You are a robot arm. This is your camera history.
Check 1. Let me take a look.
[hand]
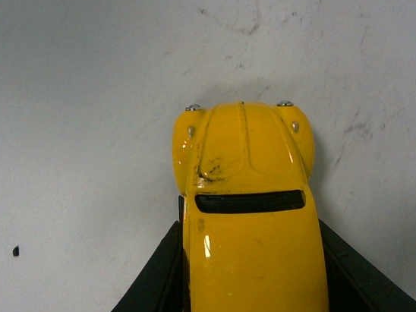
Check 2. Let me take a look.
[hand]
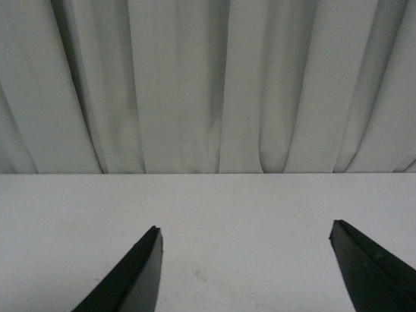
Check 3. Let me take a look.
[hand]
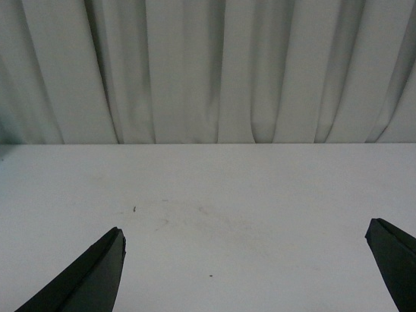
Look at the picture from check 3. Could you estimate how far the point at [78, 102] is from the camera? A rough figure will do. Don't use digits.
six hundred four millimetres
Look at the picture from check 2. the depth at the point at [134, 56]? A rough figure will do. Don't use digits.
four hundred fifty-eight millimetres
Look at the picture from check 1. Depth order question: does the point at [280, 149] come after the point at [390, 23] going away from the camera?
nope
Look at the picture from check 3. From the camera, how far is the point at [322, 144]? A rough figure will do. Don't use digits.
seven hundred twenty millimetres
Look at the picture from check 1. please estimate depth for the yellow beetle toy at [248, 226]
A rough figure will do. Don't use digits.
seventy-nine millimetres
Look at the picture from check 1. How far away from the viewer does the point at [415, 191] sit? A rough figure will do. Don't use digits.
one hundred fifteen millimetres
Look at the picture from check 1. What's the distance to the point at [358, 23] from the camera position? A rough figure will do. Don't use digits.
one hundred thirty-one millimetres
